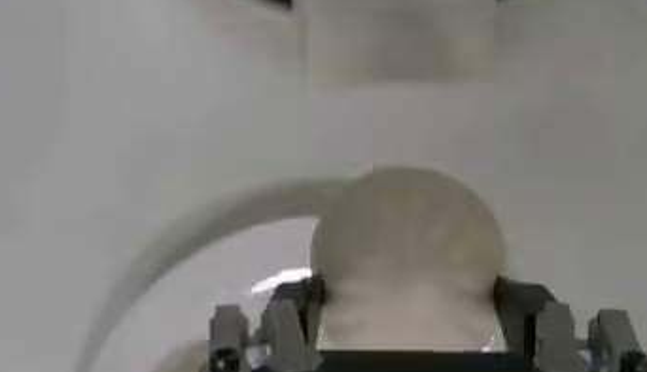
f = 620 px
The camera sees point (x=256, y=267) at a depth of 0.420 m.
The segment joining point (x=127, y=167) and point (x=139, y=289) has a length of 0.082 m.
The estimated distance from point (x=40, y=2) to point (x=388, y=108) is 0.248 m.
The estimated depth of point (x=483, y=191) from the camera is 0.449 m.
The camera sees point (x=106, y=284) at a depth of 0.428 m.
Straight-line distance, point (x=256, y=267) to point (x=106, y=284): 0.099 m.
